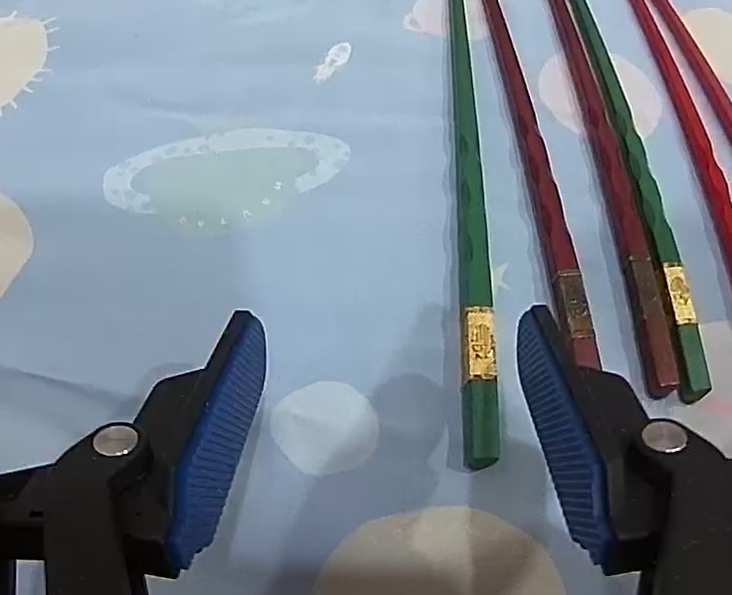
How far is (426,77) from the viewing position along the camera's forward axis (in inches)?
7.87

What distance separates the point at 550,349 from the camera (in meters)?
0.11

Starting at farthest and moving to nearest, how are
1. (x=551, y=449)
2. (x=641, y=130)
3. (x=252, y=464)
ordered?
(x=641, y=130) > (x=252, y=464) > (x=551, y=449)

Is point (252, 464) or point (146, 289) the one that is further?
point (146, 289)

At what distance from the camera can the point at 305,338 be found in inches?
6.07

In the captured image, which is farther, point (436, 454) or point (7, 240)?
point (7, 240)

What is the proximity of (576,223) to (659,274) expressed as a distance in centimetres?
2.9

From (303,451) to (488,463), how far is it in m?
0.04

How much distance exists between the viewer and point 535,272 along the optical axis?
0.539 ft

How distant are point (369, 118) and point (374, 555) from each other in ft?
0.43

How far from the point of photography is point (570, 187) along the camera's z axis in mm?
178

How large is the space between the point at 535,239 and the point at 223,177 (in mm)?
94

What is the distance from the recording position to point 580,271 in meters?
0.16

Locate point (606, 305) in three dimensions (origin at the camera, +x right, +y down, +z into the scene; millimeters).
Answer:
(65, 4, 159)

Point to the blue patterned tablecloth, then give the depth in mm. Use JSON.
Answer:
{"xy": [187, 71], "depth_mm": 200}

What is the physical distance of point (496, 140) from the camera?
18.7cm

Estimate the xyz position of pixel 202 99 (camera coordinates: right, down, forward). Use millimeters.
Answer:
(-56, -65, 193)

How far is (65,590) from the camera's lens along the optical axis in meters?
0.06
